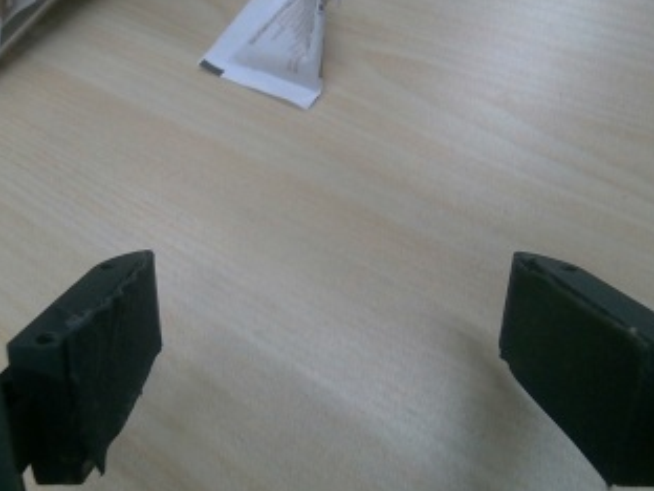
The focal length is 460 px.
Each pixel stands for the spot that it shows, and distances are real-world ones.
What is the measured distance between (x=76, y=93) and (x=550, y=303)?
0.169 metres

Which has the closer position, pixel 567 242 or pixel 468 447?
pixel 468 447

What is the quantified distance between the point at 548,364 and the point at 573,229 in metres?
0.065

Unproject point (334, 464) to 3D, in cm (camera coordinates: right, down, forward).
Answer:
(0.1, 4.8, 10.0)

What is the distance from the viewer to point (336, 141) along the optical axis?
0.491 feet

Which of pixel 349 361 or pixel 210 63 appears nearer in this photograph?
pixel 349 361

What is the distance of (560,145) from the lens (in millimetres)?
150

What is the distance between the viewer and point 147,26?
184 millimetres

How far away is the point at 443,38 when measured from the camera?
17.8 centimetres

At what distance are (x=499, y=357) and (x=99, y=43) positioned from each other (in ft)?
0.609

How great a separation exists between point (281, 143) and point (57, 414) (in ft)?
0.356

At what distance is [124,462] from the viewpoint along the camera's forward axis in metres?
0.098

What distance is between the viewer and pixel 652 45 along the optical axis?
0.176m

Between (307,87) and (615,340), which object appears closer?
(615,340)

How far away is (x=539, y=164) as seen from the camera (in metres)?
0.146

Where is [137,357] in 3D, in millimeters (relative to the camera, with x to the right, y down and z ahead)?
(-34, 20, 79)

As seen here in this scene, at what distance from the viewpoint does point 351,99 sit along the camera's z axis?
0.525 ft
